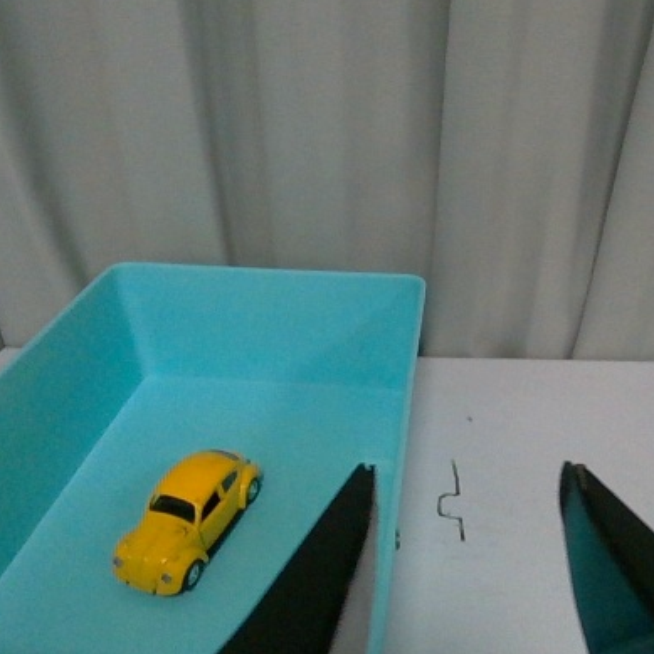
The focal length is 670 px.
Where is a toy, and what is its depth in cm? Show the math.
Pixel: (214, 485)
Edges: (140, 588), (232, 452)
Span in the image = sqrt((232 - 140)^2 + (588 - 452)^2) = 164 px
True span: about 9.3 cm
Distance = focal length * true span / span in the image = 670 * 9.3 / 164 = 38.0 cm
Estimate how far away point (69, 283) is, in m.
0.552
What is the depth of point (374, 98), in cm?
45.8
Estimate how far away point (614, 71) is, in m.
0.454
